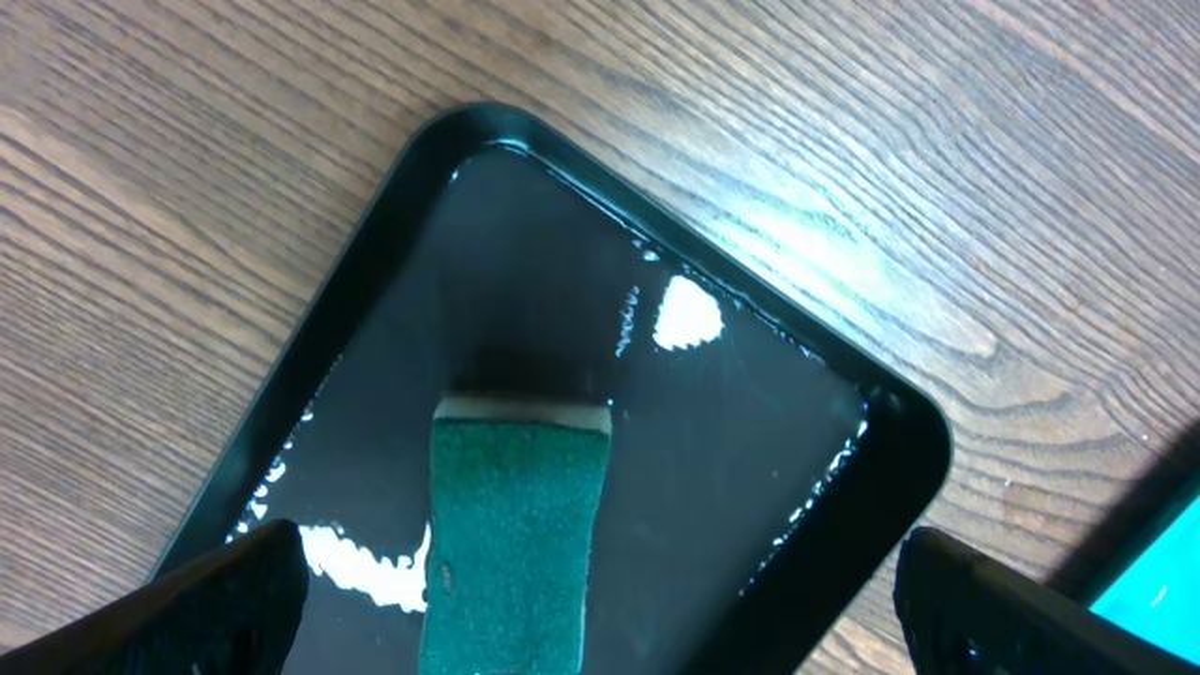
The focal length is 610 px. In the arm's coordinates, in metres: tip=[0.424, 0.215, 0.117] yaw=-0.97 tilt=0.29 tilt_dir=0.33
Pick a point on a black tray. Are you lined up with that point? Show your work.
Black tray: pixel (522, 280)
Going straight down, the gripper lands at: (572, 373)
Gap right in the picture ≈ -0.018 m
Gap up in the picture ≈ 0.033 m
Picture right, in the arm's axes = (cos(yaw), sin(yaw)) = (cos(-0.97), sin(-0.97)) = (0.565, -0.825)
Picture up, in the arm's axes = (-sin(yaw), cos(yaw)) = (0.825, 0.565)
Move = gap right × picture right + gap up × picture up = -0.018 × (0.565, -0.825) + 0.033 × (0.825, 0.565) = (0.017, 0.033) m
New position = tip + move = (0.424, 0.215) + (0.017, 0.033) = (0.441, 0.248) m
Length of the move = √(0.017² + 0.033²) = 0.037 m
Lined up (within 0.02 m)? 0.037 ≥ 0.02, so no
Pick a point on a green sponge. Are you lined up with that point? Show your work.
Green sponge: pixel (518, 456)
Going straight down, the gripper lands at: (572, 373)
Gap right in the picture ≈ -0.017 m
Gap up in the picture ≈ -0.018 m
Picture right, in the arm's axes = (cos(yaw), sin(yaw)) = (cos(-0.97), sin(-0.97)) = (0.565, -0.825)
Picture up, in the arm's axes = (-sin(yaw), cos(yaw)) = (0.825, 0.565)
Move = gap right × picture right + gap up × picture up = -0.017 × (0.565, -0.825) + (-0.018) × (0.825, 0.565) = (-0.024, 0.004) m
New position = tip + move = (0.424, 0.215) + (-0.024, 0.004) = (0.400, 0.219) m
Length of the move = √((-0.024)² + 0.004²) = 0.024 m
Lined up (within 0.02 m)? 0.024 ≥ 0.02, so no
